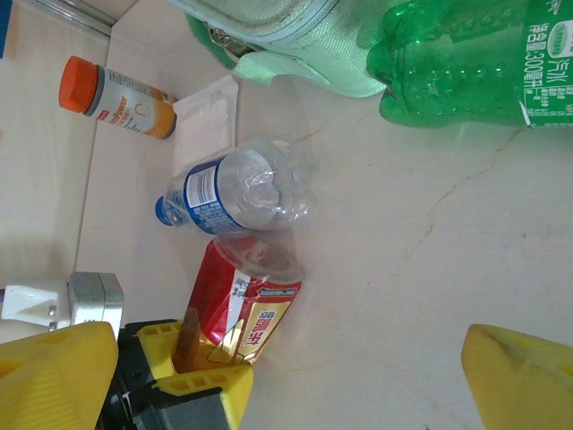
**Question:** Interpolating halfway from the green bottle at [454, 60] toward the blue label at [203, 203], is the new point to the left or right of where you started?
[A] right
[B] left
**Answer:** B

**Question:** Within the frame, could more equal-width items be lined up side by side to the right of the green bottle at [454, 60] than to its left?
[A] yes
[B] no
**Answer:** B

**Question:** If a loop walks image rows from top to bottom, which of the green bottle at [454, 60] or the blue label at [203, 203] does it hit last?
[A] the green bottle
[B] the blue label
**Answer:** B

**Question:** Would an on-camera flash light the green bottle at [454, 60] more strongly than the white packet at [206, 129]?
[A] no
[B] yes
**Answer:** B

